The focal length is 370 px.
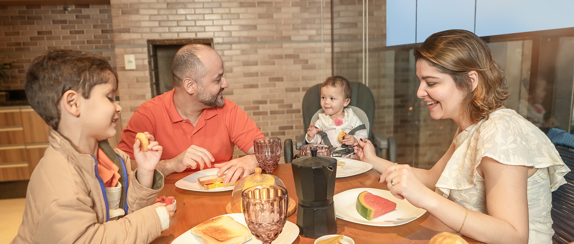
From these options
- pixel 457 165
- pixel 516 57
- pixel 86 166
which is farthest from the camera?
pixel 516 57

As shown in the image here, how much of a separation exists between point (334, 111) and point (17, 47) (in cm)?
447

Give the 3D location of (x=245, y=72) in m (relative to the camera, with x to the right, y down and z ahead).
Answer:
(-0.52, -0.62, 4.59)

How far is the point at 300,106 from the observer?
15.7 feet

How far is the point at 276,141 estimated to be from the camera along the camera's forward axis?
1.69 m

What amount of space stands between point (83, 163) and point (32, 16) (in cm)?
490

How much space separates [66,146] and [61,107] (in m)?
0.13

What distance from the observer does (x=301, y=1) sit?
4.51m

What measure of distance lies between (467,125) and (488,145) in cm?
25

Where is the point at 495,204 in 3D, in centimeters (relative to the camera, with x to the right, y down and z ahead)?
(64, 25, 113)

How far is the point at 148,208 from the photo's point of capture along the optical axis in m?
1.10

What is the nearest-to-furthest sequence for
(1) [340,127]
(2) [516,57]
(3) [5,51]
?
(2) [516,57] → (1) [340,127] → (3) [5,51]

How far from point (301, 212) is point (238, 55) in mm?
3644

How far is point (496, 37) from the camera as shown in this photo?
227 cm

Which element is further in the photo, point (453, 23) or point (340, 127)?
point (340, 127)

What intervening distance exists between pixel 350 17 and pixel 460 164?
3121mm

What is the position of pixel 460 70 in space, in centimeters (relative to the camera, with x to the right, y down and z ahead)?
(62, -18, 130)

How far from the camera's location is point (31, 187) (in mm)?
1007

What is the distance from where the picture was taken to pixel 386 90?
12.4 feet

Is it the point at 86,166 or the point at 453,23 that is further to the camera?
the point at 453,23

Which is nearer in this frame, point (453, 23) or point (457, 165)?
point (457, 165)

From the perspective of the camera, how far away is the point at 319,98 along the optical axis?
337 centimetres

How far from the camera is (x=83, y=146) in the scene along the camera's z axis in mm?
1175
